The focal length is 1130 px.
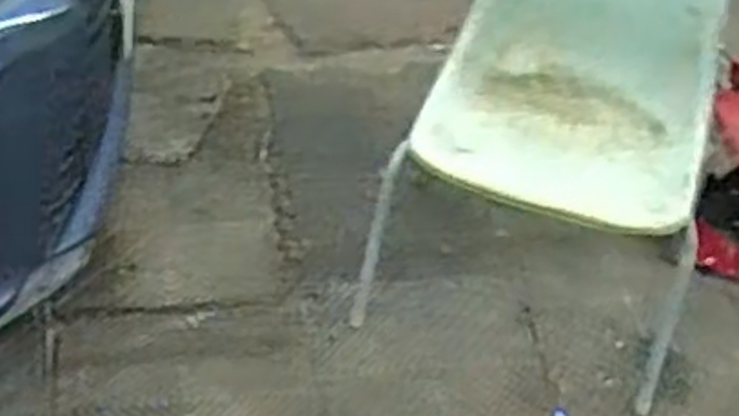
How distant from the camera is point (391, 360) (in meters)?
1.967

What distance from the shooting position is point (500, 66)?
2055 millimetres

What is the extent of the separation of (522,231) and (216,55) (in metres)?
0.897

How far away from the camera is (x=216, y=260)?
7.138 feet

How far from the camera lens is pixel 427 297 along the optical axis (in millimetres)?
2082

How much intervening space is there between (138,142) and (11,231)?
72.1cm

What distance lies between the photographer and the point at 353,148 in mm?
2598

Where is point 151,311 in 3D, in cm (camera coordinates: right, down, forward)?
(-39.0, 18.6, 205.8)

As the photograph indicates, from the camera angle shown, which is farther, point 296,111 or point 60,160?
point 296,111

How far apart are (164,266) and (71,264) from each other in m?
0.349

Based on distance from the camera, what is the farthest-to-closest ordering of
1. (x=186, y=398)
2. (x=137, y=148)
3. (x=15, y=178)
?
(x=137, y=148) > (x=186, y=398) > (x=15, y=178)

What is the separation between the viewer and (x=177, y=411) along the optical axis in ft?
6.212

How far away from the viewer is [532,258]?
7.234 ft

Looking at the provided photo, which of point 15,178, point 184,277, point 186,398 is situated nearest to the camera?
point 15,178

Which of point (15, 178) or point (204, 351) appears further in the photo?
point (204, 351)

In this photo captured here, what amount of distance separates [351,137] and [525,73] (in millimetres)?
651

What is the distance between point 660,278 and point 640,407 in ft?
1.139

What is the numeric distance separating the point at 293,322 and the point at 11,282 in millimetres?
527

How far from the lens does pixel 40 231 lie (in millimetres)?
1734

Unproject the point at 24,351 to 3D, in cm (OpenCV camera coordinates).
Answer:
(-58.5, 24.4, 196.4)

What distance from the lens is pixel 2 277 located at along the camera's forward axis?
66.66 inches

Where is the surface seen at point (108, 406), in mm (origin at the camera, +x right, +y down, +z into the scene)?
(-431, 327, 1899)
